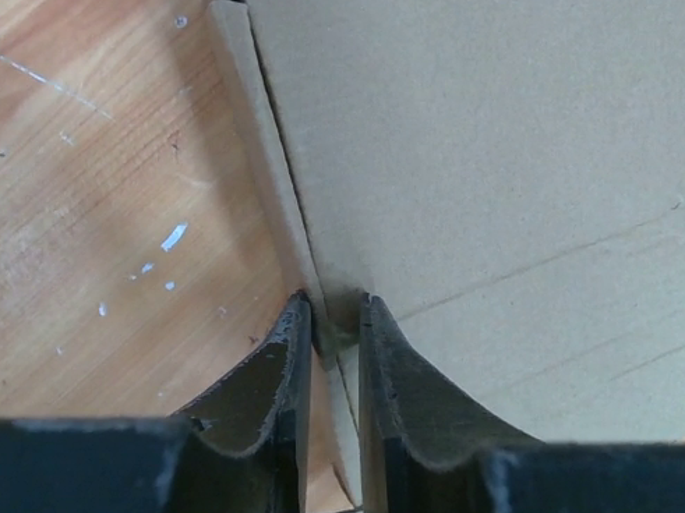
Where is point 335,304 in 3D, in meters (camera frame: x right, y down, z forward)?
(-0.002, 0.012, 0.153)

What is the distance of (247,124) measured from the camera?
147 mm

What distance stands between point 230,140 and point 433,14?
6.0cm

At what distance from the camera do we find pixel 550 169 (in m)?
0.16

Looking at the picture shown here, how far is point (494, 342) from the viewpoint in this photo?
0.555ft

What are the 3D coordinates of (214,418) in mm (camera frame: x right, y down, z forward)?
(-16, 20, 76)

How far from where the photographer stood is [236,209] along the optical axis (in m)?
0.16

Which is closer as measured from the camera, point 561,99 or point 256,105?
point 256,105

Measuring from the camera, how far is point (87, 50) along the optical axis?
0.463ft

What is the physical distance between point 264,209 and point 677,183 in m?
0.12

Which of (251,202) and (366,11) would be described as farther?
(251,202)

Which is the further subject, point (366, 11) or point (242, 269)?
point (242, 269)

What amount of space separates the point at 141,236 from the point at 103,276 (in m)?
0.01

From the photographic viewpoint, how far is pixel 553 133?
16.1 centimetres

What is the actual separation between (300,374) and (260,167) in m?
0.07

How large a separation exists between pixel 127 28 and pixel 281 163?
0.162 feet

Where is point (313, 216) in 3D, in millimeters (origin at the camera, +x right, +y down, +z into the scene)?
(-7, -10, 146)

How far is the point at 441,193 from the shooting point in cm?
15.6

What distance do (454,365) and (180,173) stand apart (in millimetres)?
89

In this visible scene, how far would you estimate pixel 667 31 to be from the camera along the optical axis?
165 mm

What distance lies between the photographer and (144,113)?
148 mm
